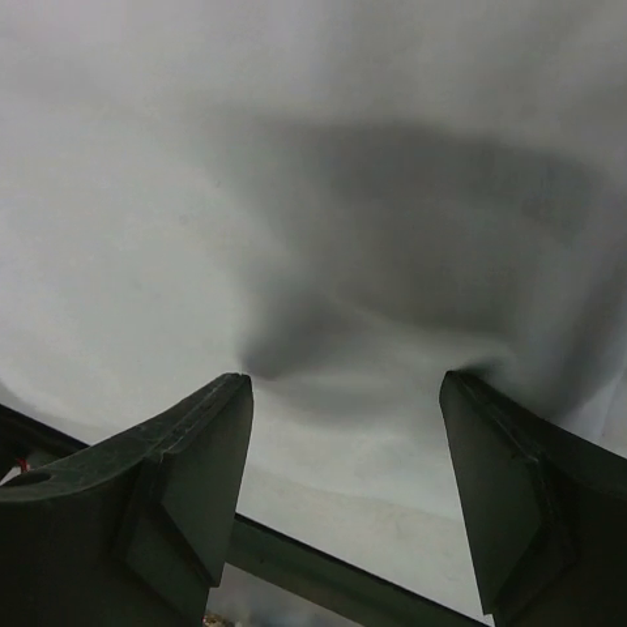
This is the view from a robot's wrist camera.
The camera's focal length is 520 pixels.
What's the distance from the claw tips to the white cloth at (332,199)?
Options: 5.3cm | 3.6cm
5.3cm

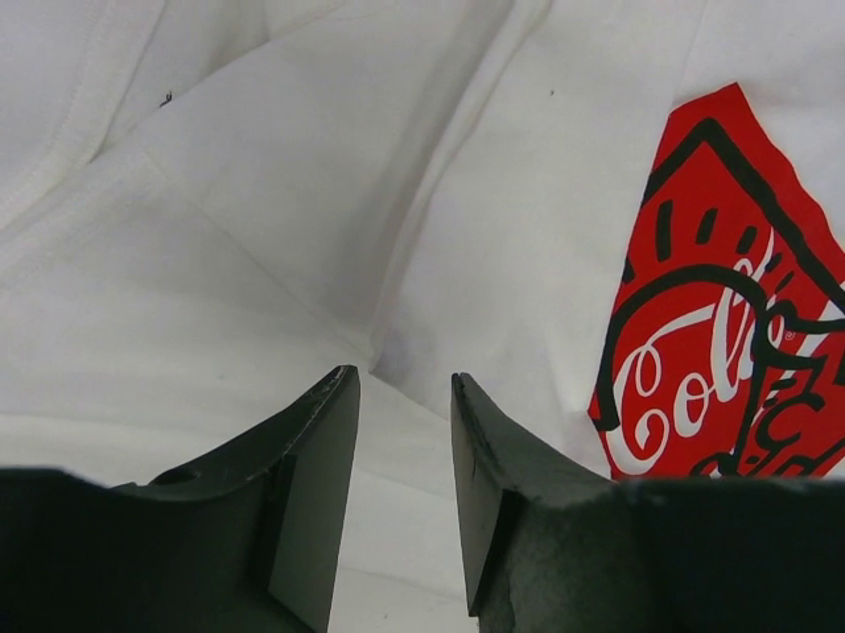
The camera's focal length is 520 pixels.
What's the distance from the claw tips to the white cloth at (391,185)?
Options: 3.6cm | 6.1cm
6.1cm

